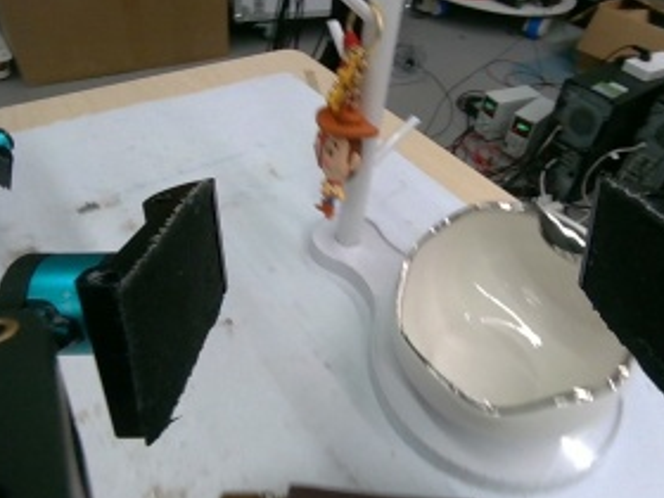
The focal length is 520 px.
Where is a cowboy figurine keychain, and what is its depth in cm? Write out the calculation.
Position in the image: (342, 126)
Endpoints: (316, 123), (368, 123)
Apparent size = 368 - 316 = 52 px
True size: about 3.2 cm
Depth = focal length * true size / apparent size = 520 * 3.2 / 52 = 32.0 cm
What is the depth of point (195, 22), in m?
1.887
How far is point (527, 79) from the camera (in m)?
2.355
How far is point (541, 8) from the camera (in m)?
2.724
